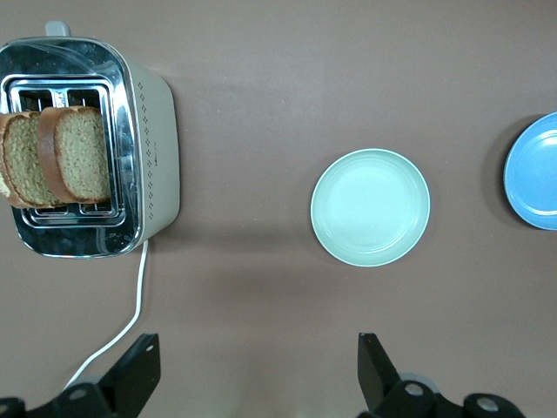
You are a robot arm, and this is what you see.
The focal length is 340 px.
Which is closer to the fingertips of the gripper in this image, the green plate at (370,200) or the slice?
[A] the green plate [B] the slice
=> [B] the slice
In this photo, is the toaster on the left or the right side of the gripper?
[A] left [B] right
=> [A] left
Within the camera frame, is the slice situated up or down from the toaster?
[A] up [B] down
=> [B] down
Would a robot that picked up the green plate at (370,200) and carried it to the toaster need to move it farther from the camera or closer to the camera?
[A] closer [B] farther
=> [A] closer
